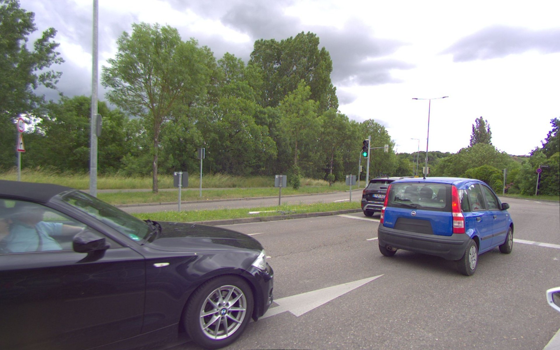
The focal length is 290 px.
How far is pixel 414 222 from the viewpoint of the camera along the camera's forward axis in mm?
4691

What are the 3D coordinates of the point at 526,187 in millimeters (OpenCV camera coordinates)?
(24203, 1028, 28415)

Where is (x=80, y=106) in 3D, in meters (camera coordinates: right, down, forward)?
(-25.63, -8.62, 36.55)

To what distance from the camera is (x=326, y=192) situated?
2543 cm

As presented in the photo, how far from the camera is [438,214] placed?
4.48 m

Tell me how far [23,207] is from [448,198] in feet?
16.6

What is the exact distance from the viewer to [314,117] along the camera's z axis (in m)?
24.3

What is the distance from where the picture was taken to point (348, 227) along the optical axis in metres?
8.56

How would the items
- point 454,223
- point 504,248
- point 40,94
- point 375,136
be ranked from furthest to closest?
point 375,136 > point 40,94 > point 504,248 > point 454,223

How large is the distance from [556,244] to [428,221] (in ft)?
15.7

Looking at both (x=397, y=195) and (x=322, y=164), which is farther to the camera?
(x=322, y=164)

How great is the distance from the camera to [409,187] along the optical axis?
18.6 ft

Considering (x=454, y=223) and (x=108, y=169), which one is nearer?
(x=454, y=223)

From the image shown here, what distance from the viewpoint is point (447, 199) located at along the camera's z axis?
4.51 meters

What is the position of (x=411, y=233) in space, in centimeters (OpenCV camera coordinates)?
(212, 88, 469)

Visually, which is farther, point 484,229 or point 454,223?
point 484,229

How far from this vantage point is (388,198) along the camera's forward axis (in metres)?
5.24

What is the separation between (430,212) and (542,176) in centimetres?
3150

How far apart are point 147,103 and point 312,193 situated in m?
13.7

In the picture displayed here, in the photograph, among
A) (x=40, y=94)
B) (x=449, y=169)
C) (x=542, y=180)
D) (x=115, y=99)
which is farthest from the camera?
(x=449, y=169)

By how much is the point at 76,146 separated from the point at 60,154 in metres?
6.01

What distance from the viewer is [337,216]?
1066cm

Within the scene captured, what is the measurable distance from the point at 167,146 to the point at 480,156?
58.4m
